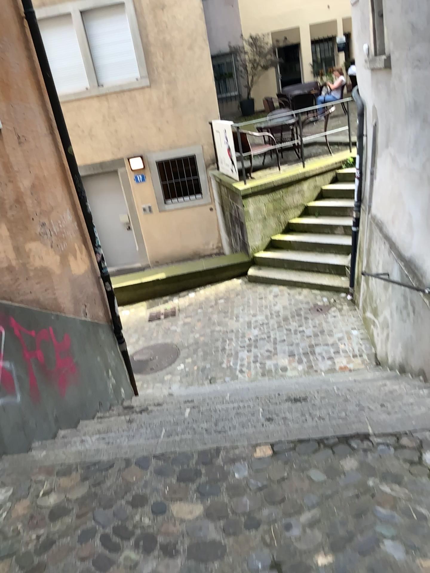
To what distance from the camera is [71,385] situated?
3449 millimetres

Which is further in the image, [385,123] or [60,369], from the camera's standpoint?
[385,123]

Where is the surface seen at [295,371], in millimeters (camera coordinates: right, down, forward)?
(769, 860, 4488)

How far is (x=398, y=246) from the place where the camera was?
14.0ft

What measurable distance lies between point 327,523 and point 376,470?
1.20 feet

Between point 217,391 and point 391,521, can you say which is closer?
point 391,521

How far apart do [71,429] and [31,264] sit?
1.11 meters

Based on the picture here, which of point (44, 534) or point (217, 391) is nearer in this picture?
point (44, 534)

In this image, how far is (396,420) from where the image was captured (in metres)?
2.32

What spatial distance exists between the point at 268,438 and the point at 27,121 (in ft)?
8.86

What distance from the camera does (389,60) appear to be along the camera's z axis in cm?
402

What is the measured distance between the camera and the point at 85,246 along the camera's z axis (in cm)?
425

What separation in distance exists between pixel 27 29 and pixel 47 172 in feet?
3.32

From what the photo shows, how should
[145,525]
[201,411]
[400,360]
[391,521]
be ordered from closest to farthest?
[391,521] → [145,525] → [201,411] → [400,360]

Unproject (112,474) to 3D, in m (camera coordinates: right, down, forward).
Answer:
(-0.47, 0.90, 2.20)

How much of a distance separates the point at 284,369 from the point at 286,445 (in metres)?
2.34

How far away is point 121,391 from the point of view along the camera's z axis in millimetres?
4574

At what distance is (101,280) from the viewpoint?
4621 millimetres

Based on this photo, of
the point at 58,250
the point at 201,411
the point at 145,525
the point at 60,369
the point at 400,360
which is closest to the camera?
the point at 145,525

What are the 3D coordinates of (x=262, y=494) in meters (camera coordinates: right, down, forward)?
(0.20, 0.88, 1.95)

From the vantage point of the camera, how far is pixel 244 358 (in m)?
4.92

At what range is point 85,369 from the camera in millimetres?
3770

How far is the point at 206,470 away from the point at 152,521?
33 centimetres
